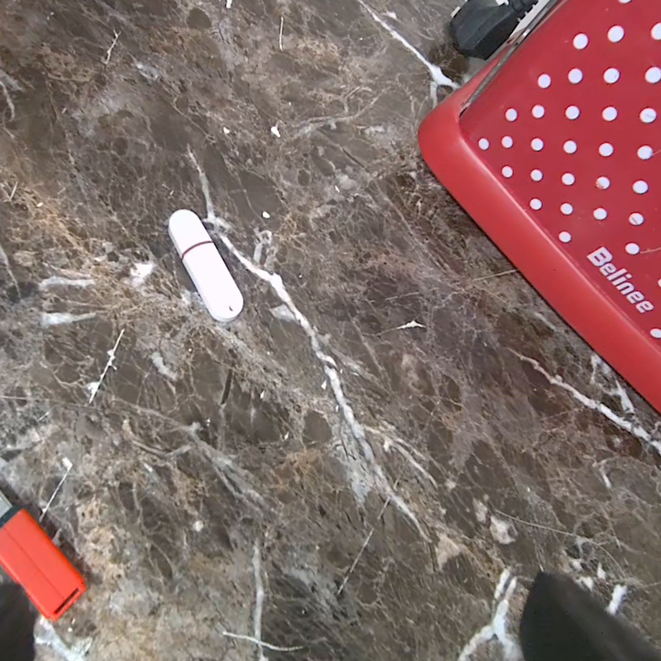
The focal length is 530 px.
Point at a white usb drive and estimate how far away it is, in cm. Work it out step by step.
Location: (207, 276)
Opposite edges: (176, 211), (233, 319)
Size in pixels = sqrt((233 - 176)**2 + (319 - 211)**2) = 122 px
Physical size ~ 6.1 cm
Depth = focal length * physical size / size in pixels = 530 * 6.1 / 122 = 26.5 cm
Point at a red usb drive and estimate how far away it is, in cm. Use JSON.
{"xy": [32, 565], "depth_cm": 20.1}
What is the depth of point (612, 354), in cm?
32.1
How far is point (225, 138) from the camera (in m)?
0.311
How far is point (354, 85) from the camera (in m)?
0.362
